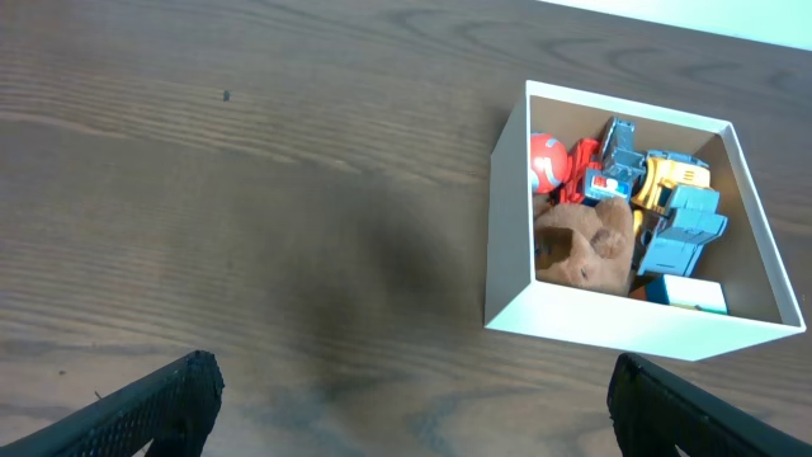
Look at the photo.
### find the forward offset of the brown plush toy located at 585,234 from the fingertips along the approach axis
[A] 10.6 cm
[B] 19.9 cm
B

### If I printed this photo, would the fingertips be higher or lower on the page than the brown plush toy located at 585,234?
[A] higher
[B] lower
B

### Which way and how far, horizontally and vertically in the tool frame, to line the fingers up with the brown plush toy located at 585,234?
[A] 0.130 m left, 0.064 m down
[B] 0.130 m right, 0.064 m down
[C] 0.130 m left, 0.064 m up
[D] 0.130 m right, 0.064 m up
B

